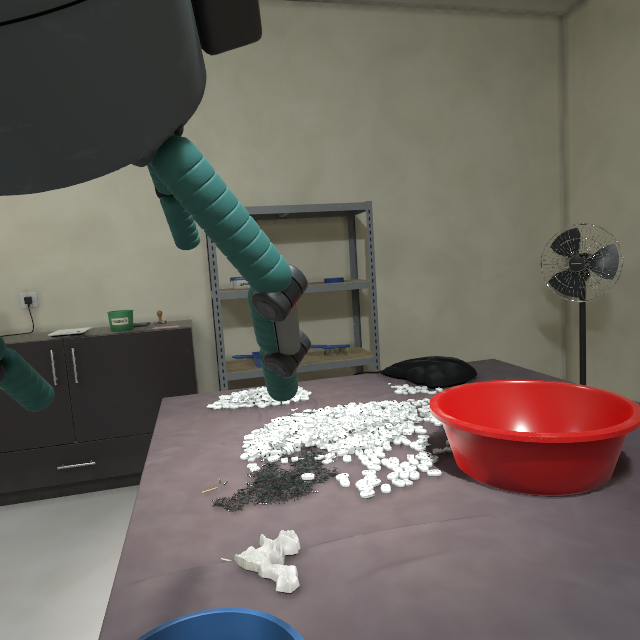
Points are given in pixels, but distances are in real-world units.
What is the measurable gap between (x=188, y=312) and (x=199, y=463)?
7.191ft

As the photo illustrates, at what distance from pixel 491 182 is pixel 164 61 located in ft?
11.597

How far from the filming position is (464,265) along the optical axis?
3377 mm

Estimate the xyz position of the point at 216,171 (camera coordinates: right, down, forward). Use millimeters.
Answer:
(-600, -861, 2950)

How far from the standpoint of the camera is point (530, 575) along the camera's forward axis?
0.528m

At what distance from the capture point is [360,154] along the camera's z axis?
3.140 m

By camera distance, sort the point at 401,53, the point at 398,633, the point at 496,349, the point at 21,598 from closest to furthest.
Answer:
the point at 398,633
the point at 21,598
the point at 401,53
the point at 496,349

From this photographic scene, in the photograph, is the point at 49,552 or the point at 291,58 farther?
the point at 291,58

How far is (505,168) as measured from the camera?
338.0cm

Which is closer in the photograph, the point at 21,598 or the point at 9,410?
the point at 21,598

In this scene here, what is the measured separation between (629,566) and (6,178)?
641 millimetres

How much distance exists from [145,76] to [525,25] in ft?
12.902

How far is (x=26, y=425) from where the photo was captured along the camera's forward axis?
2.441m

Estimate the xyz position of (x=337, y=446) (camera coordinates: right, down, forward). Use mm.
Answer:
(31, 224, 902)

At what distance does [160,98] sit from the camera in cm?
14.3

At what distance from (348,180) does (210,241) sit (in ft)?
3.321

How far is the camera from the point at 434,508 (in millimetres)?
681

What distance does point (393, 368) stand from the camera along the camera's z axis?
1422 millimetres

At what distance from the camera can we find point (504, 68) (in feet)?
10.859

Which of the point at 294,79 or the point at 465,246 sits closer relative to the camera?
the point at 294,79

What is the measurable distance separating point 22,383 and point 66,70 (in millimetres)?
166

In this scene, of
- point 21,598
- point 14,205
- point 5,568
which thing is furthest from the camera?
point 14,205

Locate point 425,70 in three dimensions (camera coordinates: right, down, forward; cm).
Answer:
(66.0, -156.2, 318.6)
